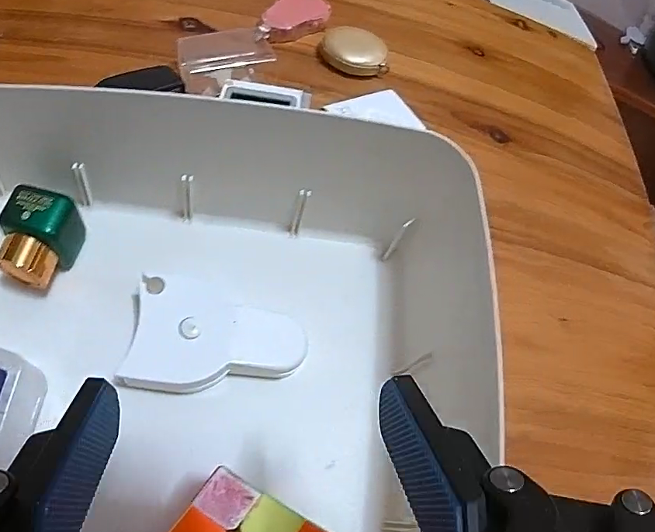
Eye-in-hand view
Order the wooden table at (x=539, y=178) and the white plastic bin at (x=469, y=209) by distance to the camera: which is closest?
white plastic bin
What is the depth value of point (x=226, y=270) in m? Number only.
0.24
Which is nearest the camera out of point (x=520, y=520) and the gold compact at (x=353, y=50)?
point (x=520, y=520)
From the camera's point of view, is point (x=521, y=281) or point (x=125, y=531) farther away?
point (x=521, y=281)
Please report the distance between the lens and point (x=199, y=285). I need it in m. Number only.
0.22
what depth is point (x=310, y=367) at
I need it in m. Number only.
0.23
